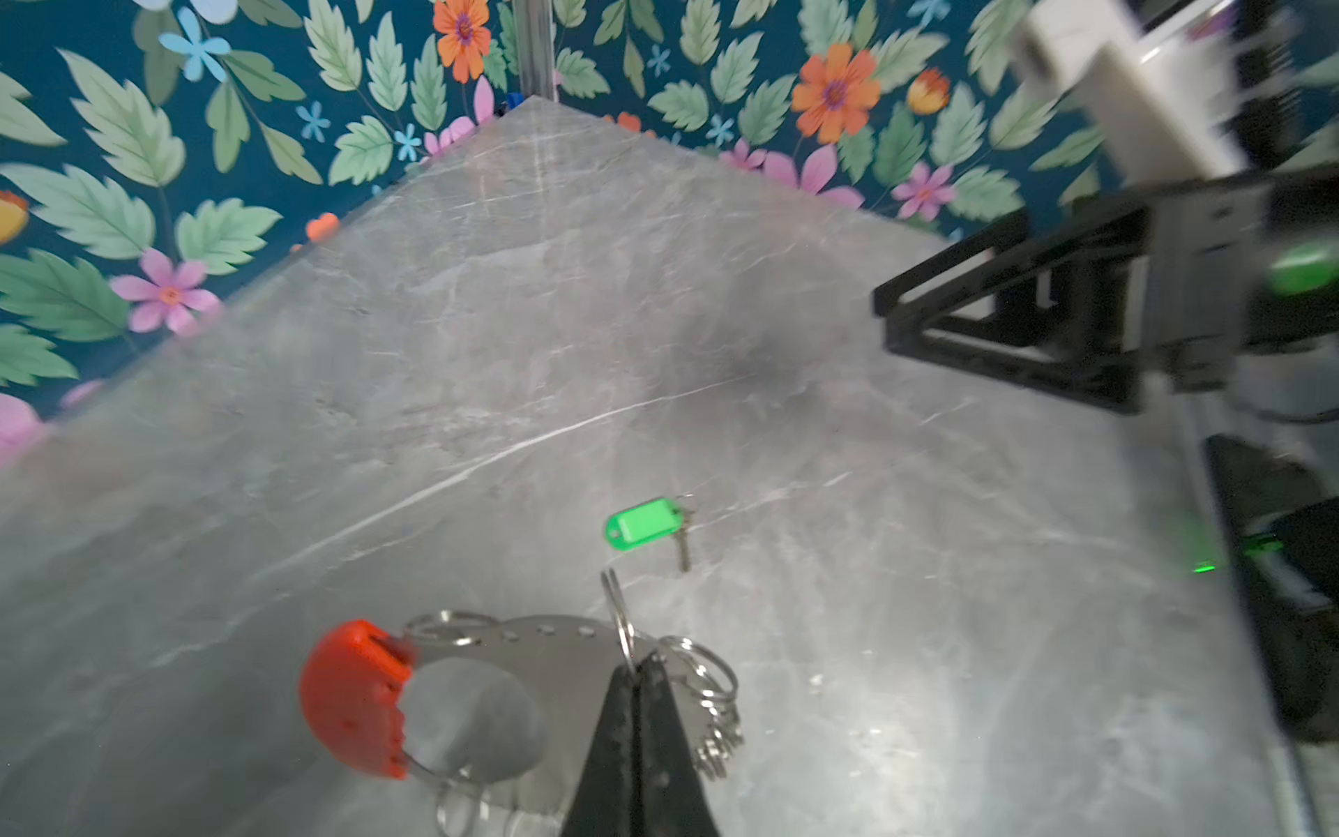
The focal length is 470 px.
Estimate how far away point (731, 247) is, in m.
0.45
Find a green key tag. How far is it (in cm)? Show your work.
Location: (648, 521)
Edges: (606, 537), (681, 510)
Apparent span = √((681 - 606)² + (537 - 510)²) = 80 px
True span ≈ 4.9 cm
Distance from the camera = focal length × true span / apparent span = 470 × 4.9 / 80 = 28.8 cm
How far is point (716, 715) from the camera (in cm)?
12.8
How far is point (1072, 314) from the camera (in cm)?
15.9
